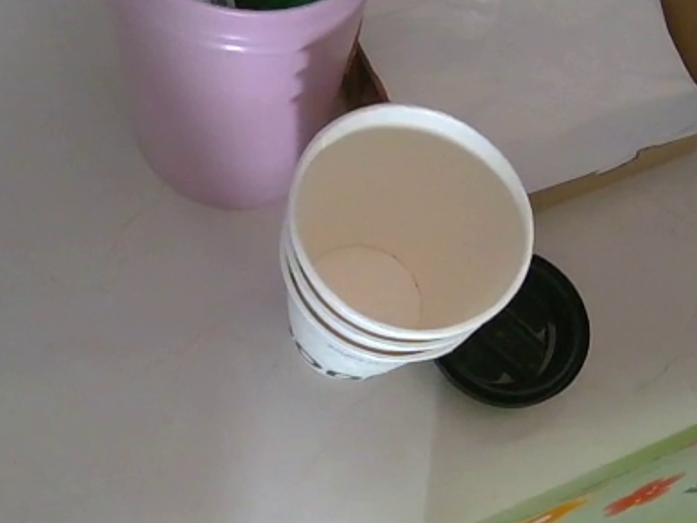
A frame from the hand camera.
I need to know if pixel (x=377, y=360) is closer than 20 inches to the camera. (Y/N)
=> Y
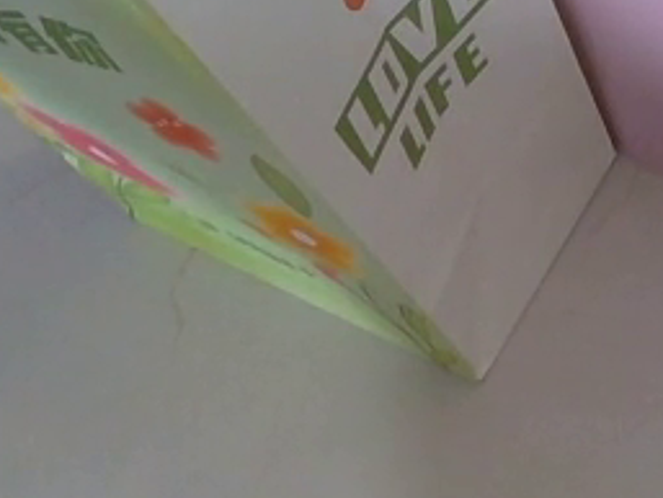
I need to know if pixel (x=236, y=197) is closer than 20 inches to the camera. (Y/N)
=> Y
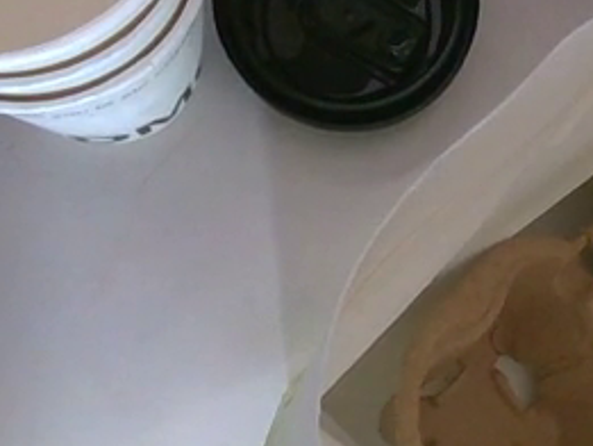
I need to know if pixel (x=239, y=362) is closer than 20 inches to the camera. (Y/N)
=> Y
